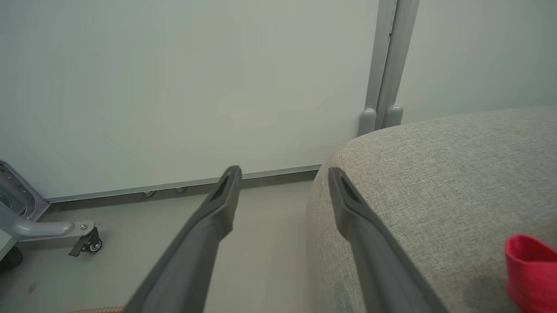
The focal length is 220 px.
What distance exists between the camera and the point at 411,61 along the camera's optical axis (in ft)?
1.517

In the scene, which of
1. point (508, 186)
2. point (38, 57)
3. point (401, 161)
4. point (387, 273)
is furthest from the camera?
point (38, 57)

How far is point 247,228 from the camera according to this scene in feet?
1.863

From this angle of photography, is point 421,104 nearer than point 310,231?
No

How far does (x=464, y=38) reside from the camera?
43.7 centimetres

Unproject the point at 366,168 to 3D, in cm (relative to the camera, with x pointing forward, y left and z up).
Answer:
(22.6, -9.2, -1.3)

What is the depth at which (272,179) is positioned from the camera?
0.698 meters

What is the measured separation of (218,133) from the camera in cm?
53.2

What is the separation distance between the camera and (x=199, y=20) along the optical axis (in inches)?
15.23

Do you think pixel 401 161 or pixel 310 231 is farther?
pixel 310 231

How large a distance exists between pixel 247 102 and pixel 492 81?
583 millimetres

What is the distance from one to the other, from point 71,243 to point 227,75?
0.640 meters

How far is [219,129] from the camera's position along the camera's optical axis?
526mm

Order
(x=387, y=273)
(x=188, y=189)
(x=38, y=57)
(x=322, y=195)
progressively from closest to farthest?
(x=387, y=273)
(x=322, y=195)
(x=38, y=57)
(x=188, y=189)

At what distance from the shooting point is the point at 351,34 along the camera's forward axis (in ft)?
1.386

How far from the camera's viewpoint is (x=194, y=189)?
0.701 m

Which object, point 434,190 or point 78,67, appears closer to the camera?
point 434,190

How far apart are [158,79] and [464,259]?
0.528 metres

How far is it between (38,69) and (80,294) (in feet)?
1.631

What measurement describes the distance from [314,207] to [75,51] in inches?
20.64

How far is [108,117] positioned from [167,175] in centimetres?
20.0

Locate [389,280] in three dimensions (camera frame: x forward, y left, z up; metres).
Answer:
(0.060, -0.031, -0.034)

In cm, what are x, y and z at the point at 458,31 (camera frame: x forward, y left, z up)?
(42.8, -36.8, 25.6)
